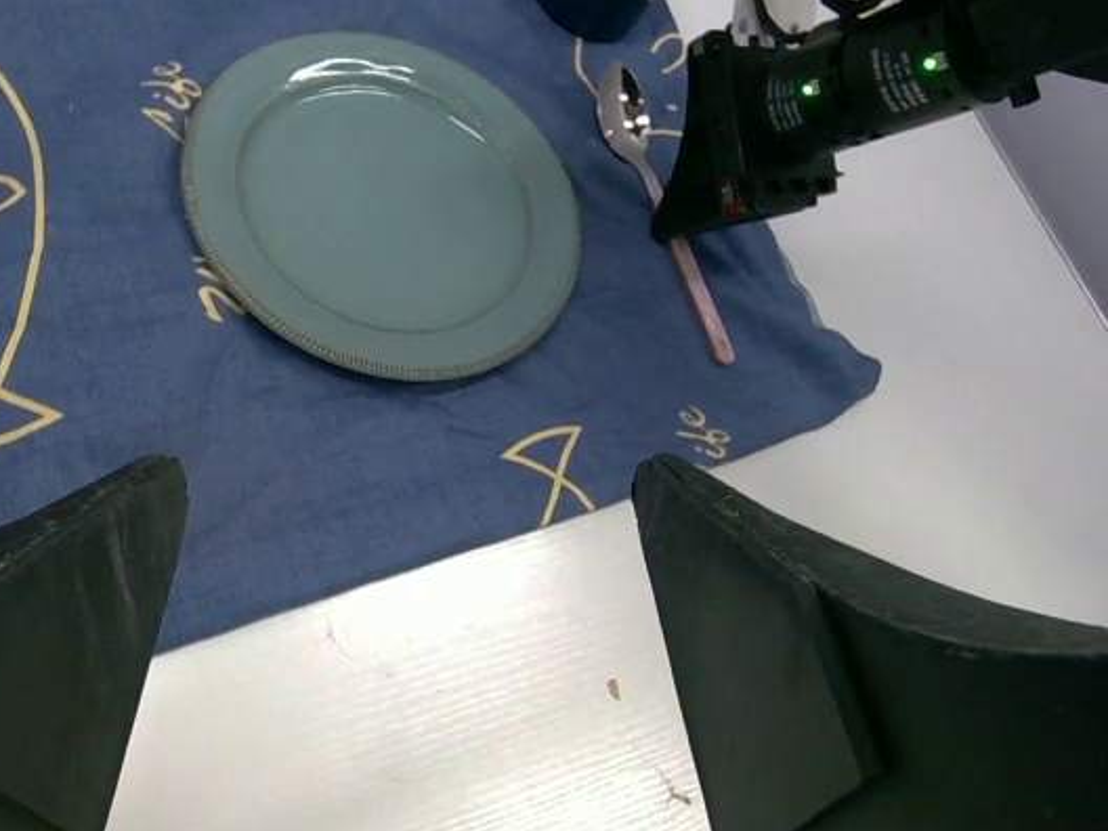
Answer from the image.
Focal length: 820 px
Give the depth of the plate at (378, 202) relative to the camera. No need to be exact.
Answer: 18 in.
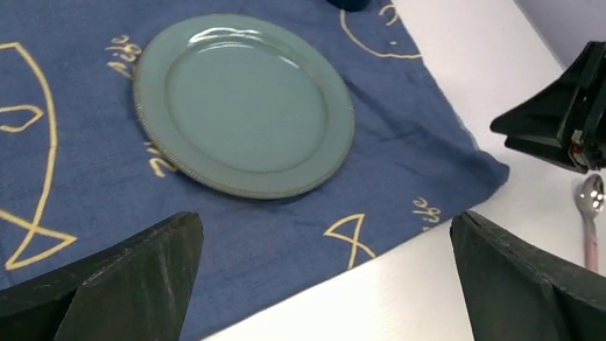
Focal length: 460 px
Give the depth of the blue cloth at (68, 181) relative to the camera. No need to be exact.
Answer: 14 in.
